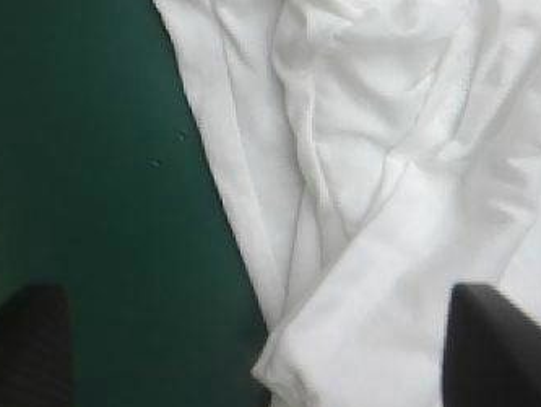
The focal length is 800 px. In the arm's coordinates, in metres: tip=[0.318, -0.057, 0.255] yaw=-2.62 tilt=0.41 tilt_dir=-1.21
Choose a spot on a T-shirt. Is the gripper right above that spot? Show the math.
T-shirt: at (528, 43)
Where the gripper would land: (230, 236)
Offset right in the image ≈ 0.105 m
Offset up in the image ≈ 0.065 m
Image right, in the arm's axes = (cos(yaw), sin(yaw)) = (cos(-2.62), sin(-2.62)) = (-0.867, -0.498)
Image up, in the arm's axes = (-sin(yaw), cos(yaw)) = (0.498, -0.867)
Move = offset right × image right + offset up × image up = 0.105 × (-0.867, -0.498) + 0.065 × (0.498, -0.867) = (-0.059, -0.109) m
Goal = tip + move = (0.318, -0.057) + (-0.059, -0.109) = (0.259, -0.166) m
Distance to move = √((-0.059)² + (-0.109)²) = 0.124 m
Lined up (within 0.02 m)? 0.124 ≥ 0.02, so no
